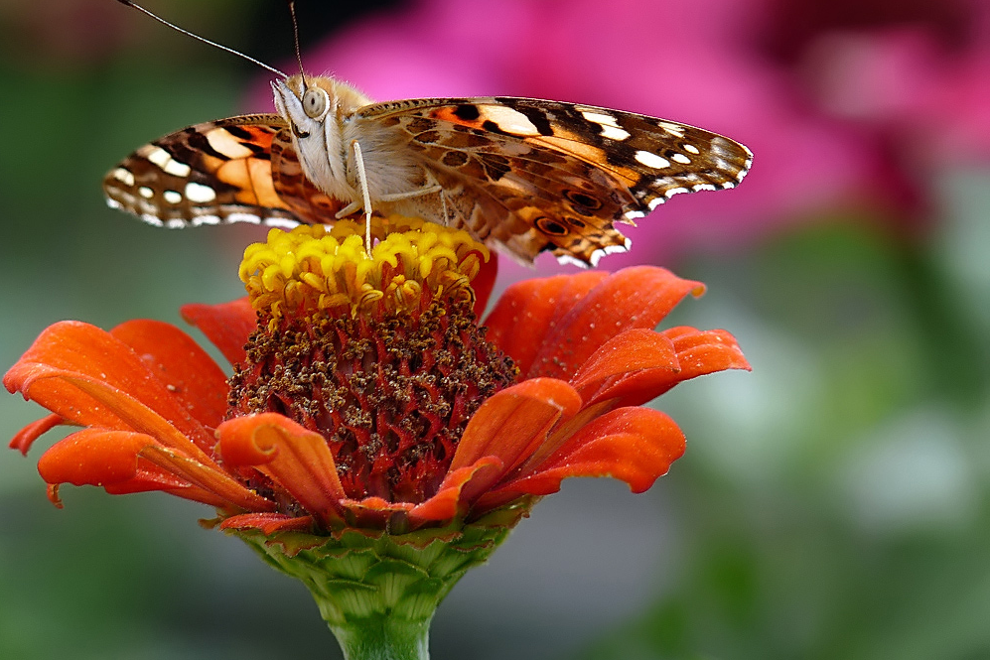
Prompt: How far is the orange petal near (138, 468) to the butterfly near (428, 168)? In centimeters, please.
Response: 3.7 centimeters

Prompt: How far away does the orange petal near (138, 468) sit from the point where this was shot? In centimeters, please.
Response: 15.3 centimeters

